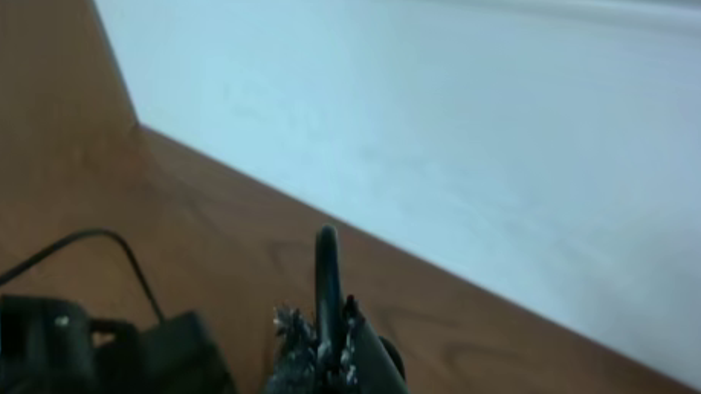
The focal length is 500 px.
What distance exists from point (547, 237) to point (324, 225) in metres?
0.33

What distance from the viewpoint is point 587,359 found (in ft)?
1.83

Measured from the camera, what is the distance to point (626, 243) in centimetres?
48.4

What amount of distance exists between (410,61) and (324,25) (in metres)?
0.12

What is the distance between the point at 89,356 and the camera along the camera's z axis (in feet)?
0.98

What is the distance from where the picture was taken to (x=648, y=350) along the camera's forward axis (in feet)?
1.76

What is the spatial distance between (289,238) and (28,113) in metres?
0.56

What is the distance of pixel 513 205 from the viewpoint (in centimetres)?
54.2

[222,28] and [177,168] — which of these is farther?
[177,168]

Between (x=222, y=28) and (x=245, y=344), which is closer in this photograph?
(x=245, y=344)

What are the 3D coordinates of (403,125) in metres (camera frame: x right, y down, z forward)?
(0.061, -0.082, 0.576)

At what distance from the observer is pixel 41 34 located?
0.84 meters

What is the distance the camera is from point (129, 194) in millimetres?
852

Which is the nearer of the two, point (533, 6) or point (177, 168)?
point (533, 6)

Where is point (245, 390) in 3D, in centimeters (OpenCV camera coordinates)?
(-11.9, 21.6, 55.4)

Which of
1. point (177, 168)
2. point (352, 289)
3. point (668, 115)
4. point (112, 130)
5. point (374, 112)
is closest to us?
point (668, 115)

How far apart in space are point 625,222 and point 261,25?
0.47 m

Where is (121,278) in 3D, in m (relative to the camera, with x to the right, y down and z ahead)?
(-0.331, 0.118, 0.697)

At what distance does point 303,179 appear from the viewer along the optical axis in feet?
2.52

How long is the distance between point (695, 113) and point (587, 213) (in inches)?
5.31

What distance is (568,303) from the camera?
57.0 cm

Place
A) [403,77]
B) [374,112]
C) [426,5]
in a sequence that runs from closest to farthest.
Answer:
[426,5] < [403,77] < [374,112]

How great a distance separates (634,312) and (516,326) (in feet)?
0.41
